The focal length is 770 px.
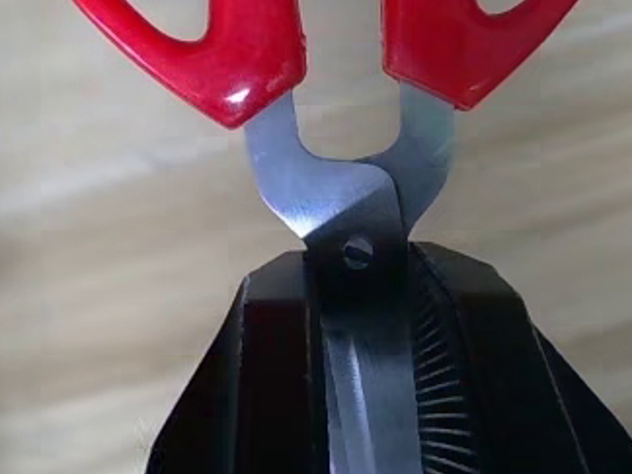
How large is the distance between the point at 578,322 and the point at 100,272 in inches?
5.41

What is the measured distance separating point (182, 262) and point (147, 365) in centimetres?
3.1

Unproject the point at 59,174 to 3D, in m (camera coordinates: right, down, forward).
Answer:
(-0.077, -0.019, 0.227)

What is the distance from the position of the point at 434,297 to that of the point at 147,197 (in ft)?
0.51

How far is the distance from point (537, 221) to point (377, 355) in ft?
0.45

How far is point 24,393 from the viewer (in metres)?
0.22

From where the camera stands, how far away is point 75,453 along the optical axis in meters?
0.22

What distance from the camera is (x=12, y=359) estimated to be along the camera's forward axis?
0.727 feet

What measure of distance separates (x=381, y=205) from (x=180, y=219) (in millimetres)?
137

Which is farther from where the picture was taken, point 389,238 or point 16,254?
point 16,254

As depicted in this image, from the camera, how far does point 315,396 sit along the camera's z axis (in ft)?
0.23

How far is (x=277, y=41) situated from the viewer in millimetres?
91

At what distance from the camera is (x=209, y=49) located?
0.299 ft

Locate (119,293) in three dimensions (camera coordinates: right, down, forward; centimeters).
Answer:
(-5.7, 1.7, 22.4)

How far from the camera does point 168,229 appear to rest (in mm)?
225

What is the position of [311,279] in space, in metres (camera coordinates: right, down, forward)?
(-0.001, 0.005, 0.090)

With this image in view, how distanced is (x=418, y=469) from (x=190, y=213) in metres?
0.14

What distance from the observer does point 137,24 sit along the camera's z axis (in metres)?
0.09

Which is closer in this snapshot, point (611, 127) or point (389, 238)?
point (389, 238)

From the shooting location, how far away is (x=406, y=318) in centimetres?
10.0

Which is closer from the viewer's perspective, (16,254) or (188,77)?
(188,77)
